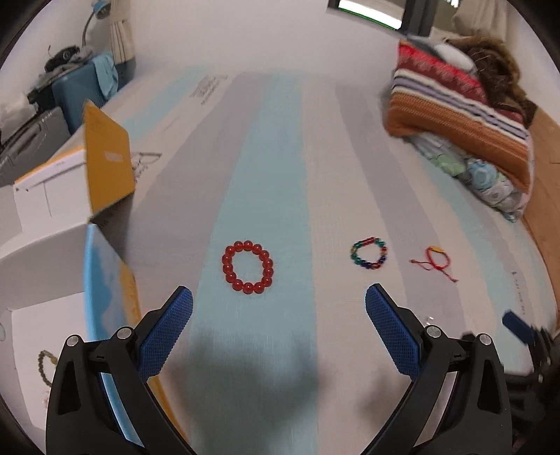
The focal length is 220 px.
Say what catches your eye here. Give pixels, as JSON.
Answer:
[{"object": "multicoloured bead bracelet", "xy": [369, 258]}, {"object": "brown beaded bracelet", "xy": [44, 364]}, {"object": "red round-bead bracelet", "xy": [247, 267]}, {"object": "red cord bracelet", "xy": [436, 263]}]

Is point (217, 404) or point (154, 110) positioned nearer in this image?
point (217, 404)

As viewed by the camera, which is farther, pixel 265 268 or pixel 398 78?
pixel 398 78

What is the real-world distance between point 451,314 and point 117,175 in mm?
572

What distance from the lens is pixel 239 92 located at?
0.673 meters

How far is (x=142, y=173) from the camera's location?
36.9 cm

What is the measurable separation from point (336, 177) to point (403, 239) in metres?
0.189

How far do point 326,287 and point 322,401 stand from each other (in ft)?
0.495

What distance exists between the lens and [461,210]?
0.468 metres

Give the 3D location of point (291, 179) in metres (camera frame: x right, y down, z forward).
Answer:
(0.025, -0.100, 0.411)

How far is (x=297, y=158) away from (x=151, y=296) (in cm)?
39.6

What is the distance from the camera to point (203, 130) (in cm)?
49.6

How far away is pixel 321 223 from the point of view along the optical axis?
1.138 feet

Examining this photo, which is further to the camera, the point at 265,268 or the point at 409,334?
the point at 265,268

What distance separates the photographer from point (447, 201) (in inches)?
18.86

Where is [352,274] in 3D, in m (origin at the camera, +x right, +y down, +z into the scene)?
(0.107, 0.063, 0.292)

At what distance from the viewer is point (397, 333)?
0.072m

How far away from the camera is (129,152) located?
309 mm
